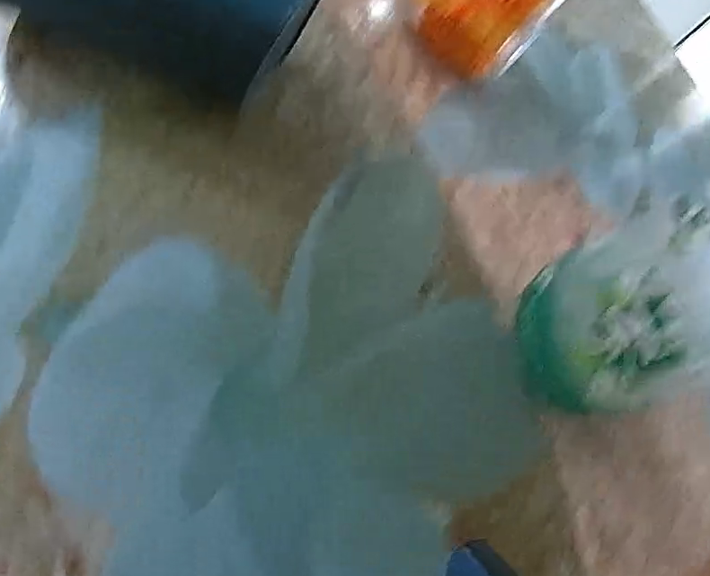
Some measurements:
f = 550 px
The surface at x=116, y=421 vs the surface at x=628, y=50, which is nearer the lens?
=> The surface at x=116, y=421, by the look of it.
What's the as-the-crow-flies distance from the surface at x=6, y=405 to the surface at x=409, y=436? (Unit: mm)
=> It comes to 133 mm.
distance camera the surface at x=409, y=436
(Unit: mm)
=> I'd estimate 185 mm.
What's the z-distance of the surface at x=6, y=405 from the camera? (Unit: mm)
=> Roughly 141 mm.
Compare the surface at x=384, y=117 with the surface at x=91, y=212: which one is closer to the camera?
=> The surface at x=91, y=212 is closer to the camera.
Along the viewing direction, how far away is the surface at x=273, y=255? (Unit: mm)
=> 188 mm.
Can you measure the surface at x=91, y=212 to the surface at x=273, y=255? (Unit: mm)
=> That's roughly 64 mm.
